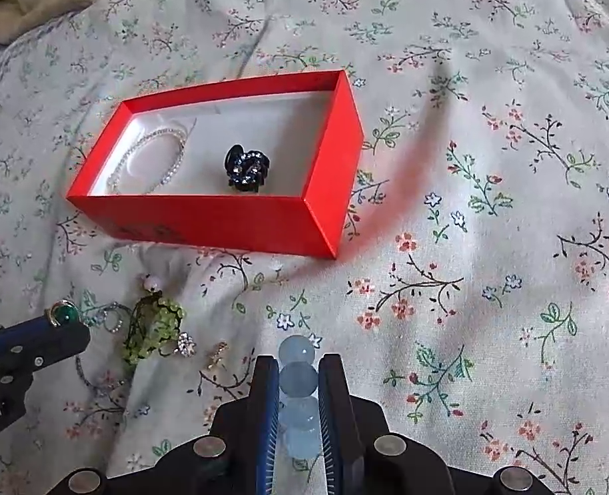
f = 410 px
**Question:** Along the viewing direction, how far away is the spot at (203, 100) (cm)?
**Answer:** Approx. 27 centimetres.

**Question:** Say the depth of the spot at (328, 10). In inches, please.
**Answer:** Approx. 15 inches.

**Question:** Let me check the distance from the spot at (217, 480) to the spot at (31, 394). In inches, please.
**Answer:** Approx. 10 inches.

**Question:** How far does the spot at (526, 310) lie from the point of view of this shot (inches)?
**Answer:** Approx. 7 inches.

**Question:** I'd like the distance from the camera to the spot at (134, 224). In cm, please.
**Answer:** Approx. 25 centimetres.

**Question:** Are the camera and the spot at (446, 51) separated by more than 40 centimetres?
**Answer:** No.

